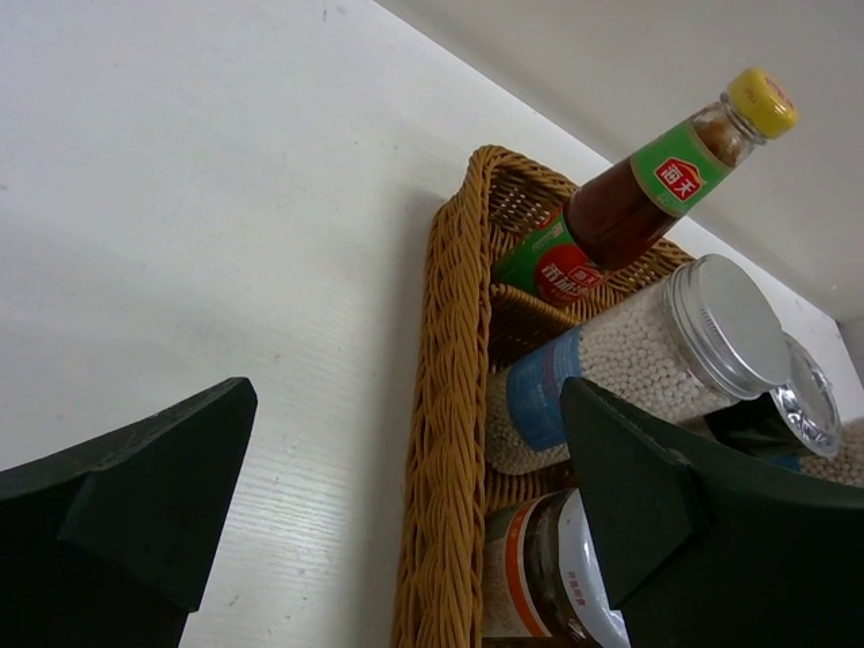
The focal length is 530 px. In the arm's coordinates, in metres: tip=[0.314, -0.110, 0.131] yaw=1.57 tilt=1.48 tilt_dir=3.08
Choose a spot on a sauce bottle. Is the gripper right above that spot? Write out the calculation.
Sauce bottle: pixel (618, 215)
Going straight down, the gripper lands at: (268, 492)
Gap right in the image ≈ 0.124 m
Gap up in the image ≈ 0.132 m
Image right, in the arm's axes = (cos(yaw), sin(yaw)) = (cos(1.57), sin(1.57)) = (0.001, 1.000)
Image up, in the arm's axes = (-sin(yaw), cos(yaw)) = (-1.000, 0.001)
Move = gap right × image right + gap up × image up = 0.124 × (0.001, 1.000) + 0.132 × (-1.000, 0.001) = (-0.132, 0.124) m
Target = tip + move = (0.314, -0.110) + (-0.132, 0.124) = (0.182, 0.014) m
Distance to move = √((-0.132)² + 0.124²) = 0.181 m
Lined up (within 0.02 m)? 0.181 ≥ 0.02, so no
